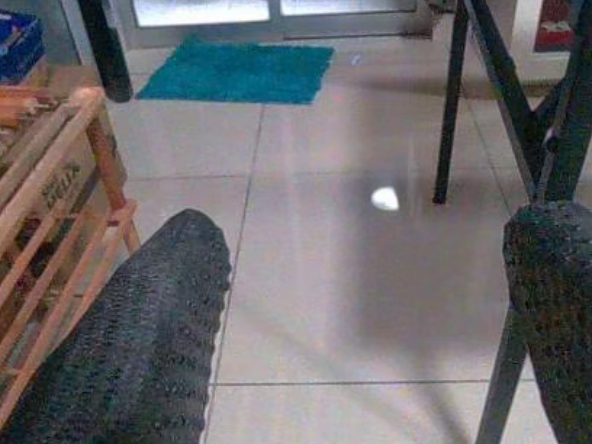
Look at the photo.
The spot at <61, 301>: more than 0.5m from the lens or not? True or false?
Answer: True.
